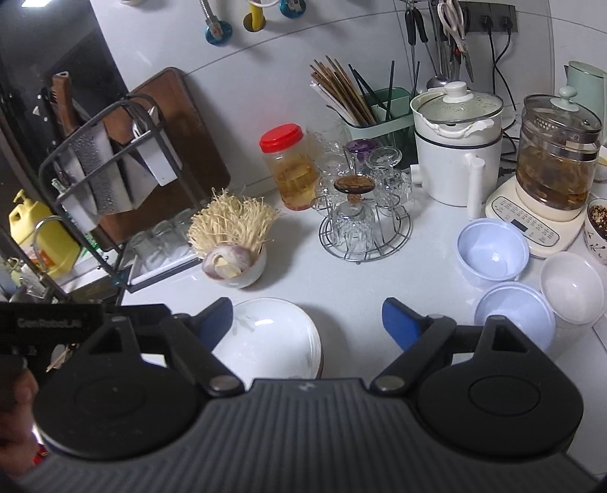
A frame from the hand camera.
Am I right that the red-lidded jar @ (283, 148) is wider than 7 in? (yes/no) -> no
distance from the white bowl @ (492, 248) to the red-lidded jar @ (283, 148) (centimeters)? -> Going straight from the white bowl @ (492, 248) to the red-lidded jar @ (283, 148) covers 42.0 cm.
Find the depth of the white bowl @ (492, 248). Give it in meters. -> Looking through the camera, the white bowl @ (492, 248) is about 0.383 m away.
